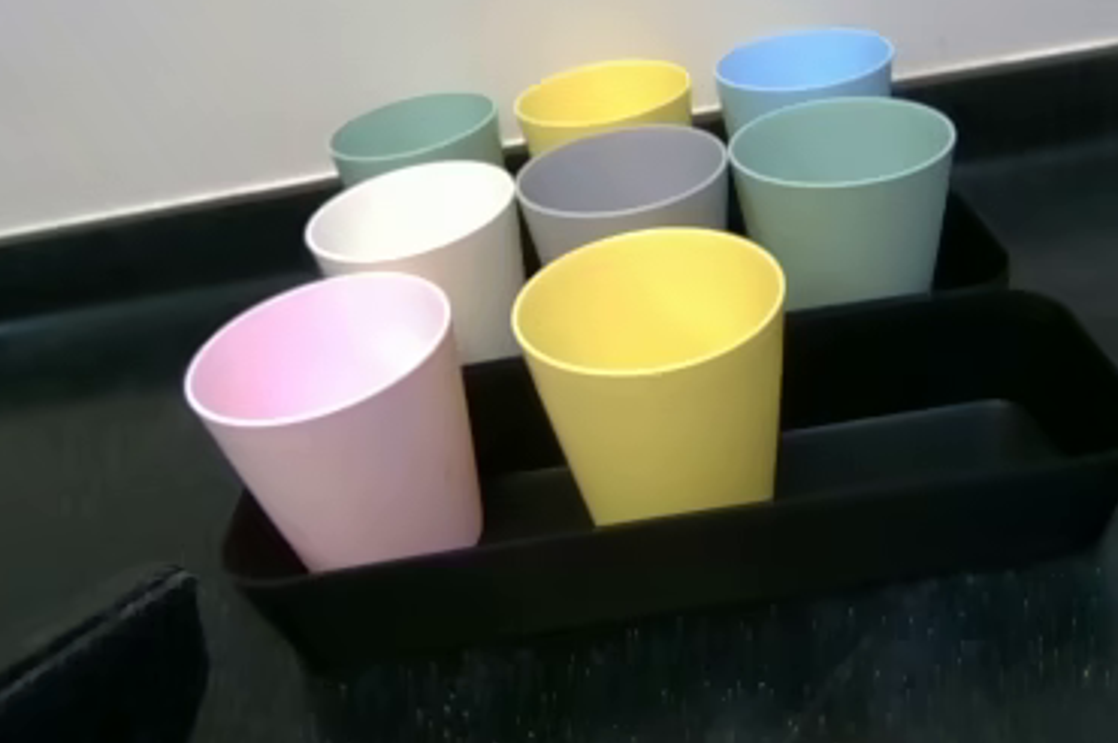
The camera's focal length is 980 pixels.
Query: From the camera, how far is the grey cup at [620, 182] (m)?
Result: 0.393
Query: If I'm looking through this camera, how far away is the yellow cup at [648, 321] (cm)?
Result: 31.8
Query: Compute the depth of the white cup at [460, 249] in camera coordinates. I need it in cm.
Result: 33.9
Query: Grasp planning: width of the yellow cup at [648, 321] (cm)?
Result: 6.7
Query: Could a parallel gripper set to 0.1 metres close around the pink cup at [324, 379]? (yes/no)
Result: yes
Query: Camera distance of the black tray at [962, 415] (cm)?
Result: 34.6
